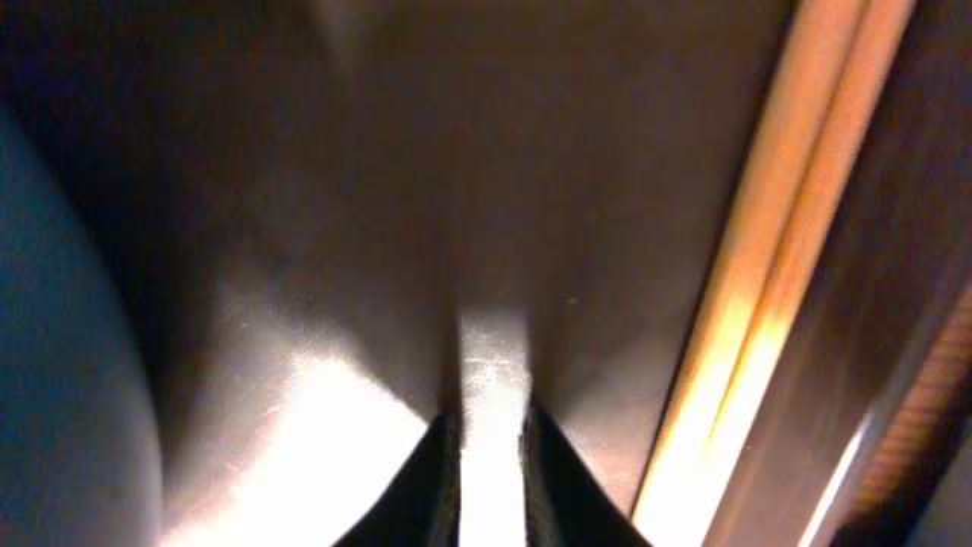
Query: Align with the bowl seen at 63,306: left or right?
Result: Left
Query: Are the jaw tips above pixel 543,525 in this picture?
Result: Yes
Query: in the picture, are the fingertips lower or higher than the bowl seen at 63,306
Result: Lower
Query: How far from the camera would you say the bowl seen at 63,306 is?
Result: Approximately 66 mm
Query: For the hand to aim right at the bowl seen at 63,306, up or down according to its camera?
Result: Up
